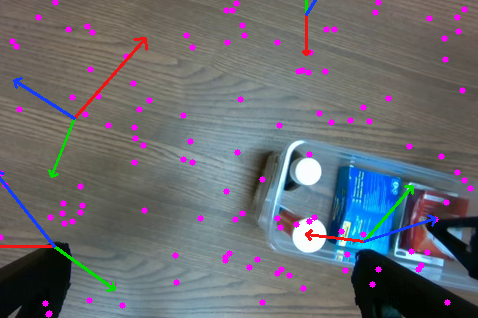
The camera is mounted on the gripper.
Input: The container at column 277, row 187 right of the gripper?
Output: yes
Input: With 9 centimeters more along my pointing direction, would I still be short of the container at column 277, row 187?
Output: yes
